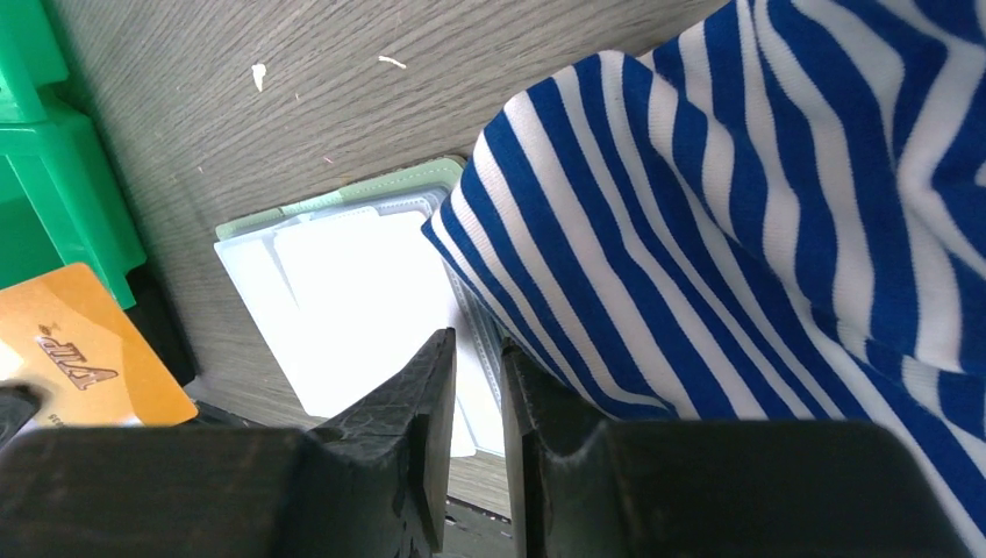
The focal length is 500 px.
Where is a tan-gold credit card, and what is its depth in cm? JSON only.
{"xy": [77, 353], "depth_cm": 20.2}
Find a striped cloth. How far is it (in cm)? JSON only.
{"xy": [707, 226], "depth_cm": 8.6}
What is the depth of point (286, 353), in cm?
22.3
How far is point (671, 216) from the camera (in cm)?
8.6
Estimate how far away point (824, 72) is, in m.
0.067
